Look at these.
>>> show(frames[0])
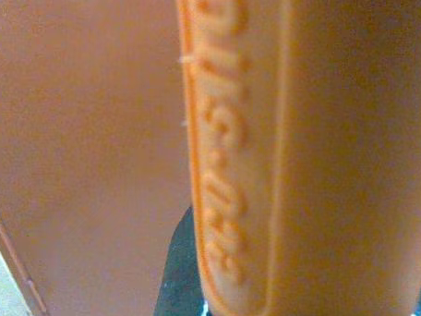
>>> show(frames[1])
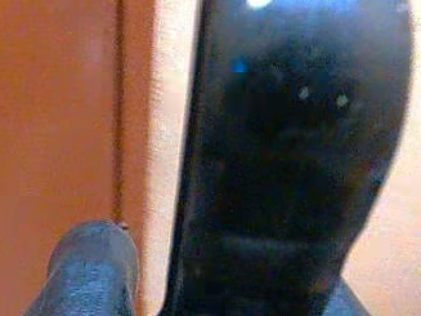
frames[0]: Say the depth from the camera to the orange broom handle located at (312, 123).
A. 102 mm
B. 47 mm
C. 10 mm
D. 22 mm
B.
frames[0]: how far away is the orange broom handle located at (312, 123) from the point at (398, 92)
11 mm
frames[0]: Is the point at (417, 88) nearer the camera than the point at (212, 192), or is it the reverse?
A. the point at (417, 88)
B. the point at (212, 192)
A.
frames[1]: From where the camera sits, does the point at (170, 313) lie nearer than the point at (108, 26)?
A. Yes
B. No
A.
